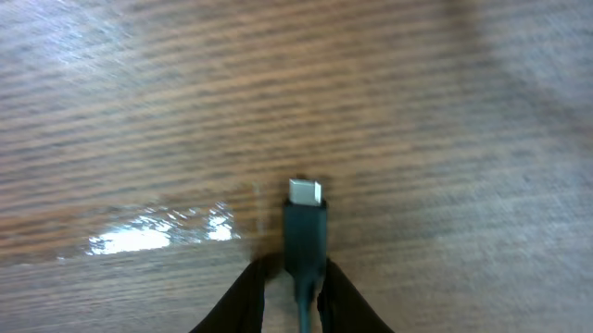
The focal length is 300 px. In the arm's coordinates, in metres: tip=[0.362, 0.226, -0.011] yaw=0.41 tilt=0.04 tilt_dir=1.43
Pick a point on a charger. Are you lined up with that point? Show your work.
Charger: at (304, 232)
Going straight down, the gripper lands at: (292, 275)
Gap right in the picture ≈ 0.004 m
Gap up in the picture ≈ 0.019 m
Picture right, in the arm's axes = (cos(yaw), sin(yaw)) = (cos(0.41), sin(0.41)) = (0.917, 0.399)
Picture up, in the arm's axes = (-sin(yaw), cos(yaw)) = (-0.399, 0.917)
Move = gap right × picture right + gap up × picture up = 0.004 × (0.917, 0.399) + 0.019 × (-0.399, 0.917) = (-0.004, 0.019) m
New position = tip + move = (0.362, 0.226) + (-0.004, 0.019) = (0.358, 0.245) m
Distance to move = √((-0.004)² + 0.019²) = 0.019 m
Lined up (within 0.02 m)? 0.019 < 0.02, so yes
